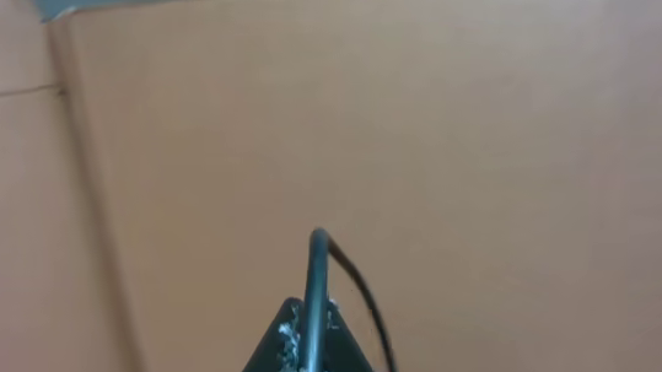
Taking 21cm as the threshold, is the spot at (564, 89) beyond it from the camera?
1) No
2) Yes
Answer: 2
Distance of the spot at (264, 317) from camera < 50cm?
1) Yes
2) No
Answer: 2
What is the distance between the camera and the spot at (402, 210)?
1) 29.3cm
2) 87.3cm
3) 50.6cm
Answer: 3
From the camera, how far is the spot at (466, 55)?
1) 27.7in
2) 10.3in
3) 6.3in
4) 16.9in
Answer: 4
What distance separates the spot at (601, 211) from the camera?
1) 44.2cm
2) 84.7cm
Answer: 1
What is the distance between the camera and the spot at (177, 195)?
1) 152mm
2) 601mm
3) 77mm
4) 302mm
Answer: 2
